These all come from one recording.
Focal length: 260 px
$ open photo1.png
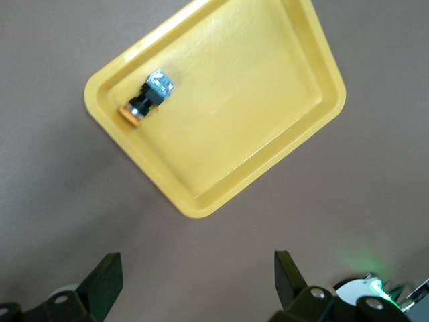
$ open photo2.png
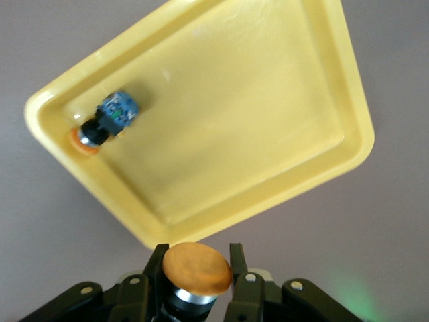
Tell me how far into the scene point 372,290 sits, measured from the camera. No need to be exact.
~51 centimetres.

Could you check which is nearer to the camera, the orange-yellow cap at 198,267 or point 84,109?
The orange-yellow cap at 198,267.

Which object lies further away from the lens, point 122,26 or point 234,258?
Point 122,26.

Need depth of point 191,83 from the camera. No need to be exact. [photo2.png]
~29 centimetres.

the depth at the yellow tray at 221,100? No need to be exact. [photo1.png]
~40 centimetres.

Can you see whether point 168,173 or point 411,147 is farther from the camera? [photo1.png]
Point 411,147.

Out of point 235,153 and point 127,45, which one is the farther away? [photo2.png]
Point 235,153.

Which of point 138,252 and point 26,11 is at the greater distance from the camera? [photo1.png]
Point 138,252.

